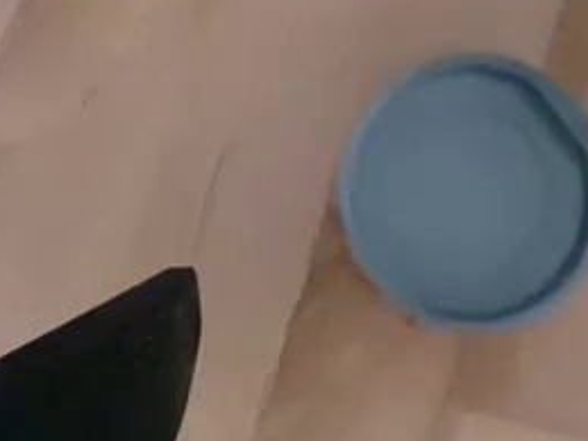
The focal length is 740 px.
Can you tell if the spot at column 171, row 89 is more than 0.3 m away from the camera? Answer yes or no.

No.

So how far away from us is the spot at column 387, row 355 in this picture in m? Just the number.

0.194

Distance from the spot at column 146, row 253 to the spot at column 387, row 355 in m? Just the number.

0.067

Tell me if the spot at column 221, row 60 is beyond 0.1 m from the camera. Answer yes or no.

Yes.

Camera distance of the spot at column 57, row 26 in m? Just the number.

0.193

